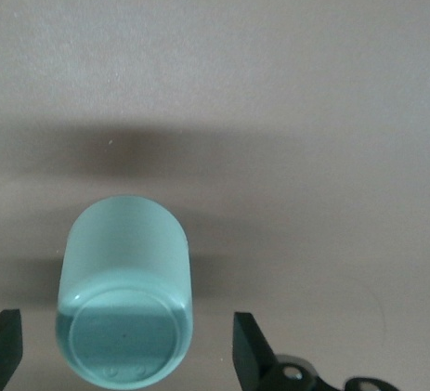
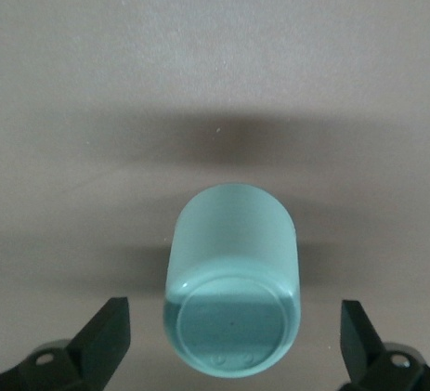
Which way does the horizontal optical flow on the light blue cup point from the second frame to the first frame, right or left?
left
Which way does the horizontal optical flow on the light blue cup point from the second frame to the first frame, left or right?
left
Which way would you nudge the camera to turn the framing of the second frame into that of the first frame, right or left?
right
